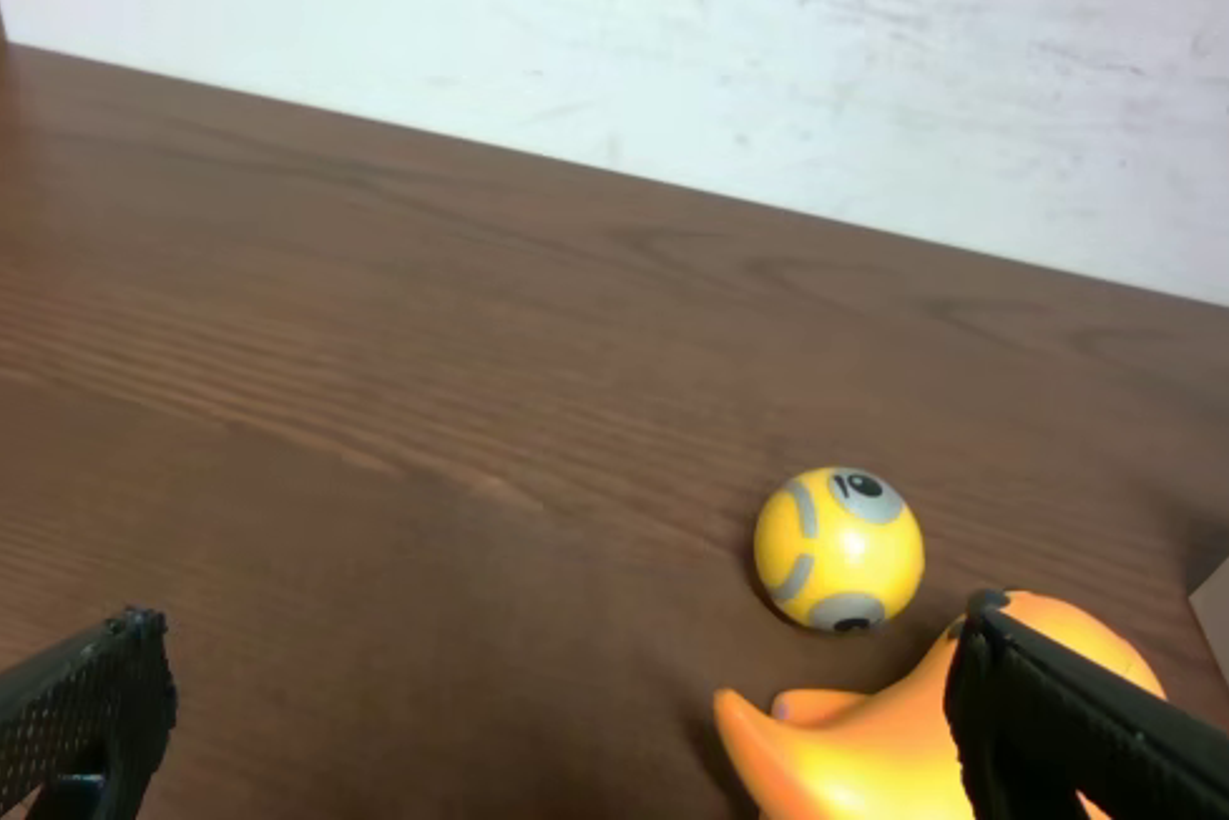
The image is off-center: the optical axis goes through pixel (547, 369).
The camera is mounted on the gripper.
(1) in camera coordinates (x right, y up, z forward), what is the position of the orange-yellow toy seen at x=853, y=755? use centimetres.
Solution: 7.6, -9.7, 20.3
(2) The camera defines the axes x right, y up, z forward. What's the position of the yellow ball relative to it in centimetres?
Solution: 9.6, -5.4, 27.3
